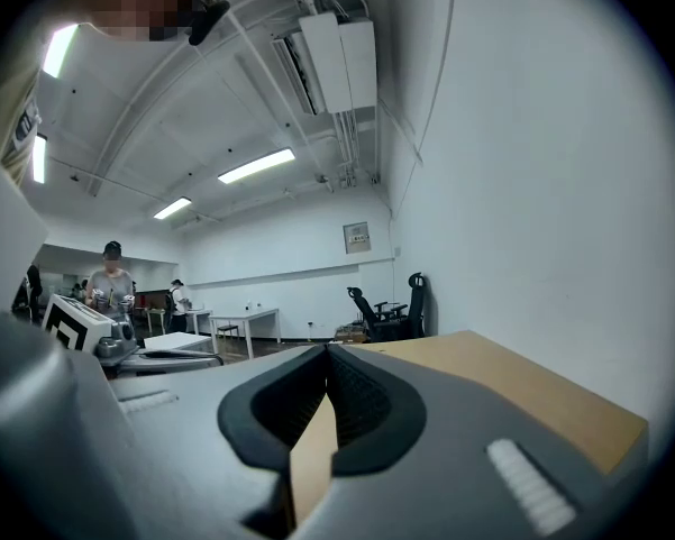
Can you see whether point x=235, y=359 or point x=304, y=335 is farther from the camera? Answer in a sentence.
Of the two, point x=235, y=359 and point x=304, y=335, the farther is point x=304, y=335.
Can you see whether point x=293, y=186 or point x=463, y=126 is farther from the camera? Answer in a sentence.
Of the two, point x=293, y=186 and point x=463, y=126, the farther is point x=293, y=186.
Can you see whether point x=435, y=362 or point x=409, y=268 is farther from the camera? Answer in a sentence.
Of the two, point x=435, y=362 and point x=409, y=268, the farther is point x=409, y=268.
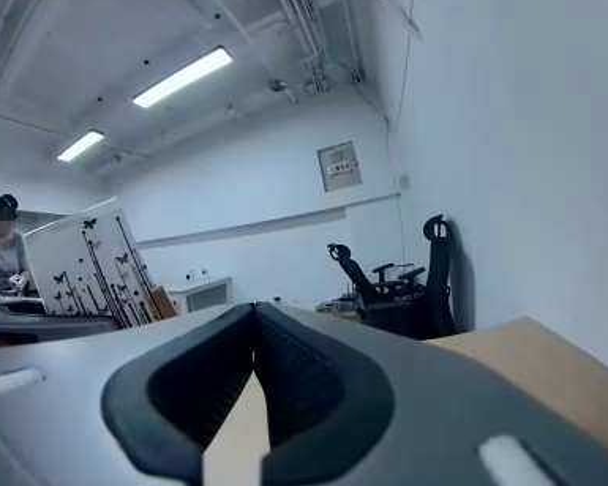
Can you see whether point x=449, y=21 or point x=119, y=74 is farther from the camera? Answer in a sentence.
Of the two, point x=449, y=21 and point x=119, y=74, the farther is point x=119, y=74.
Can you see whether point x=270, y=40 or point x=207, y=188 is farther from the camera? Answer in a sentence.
Of the two, point x=270, y=40 and point x=207, y=188, the farther is point x=207, y=188.
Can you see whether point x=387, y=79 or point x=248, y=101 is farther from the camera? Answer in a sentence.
Of the two, point x=387, y=79 and point x=248, y=101, the farther is point x=248, y=101.
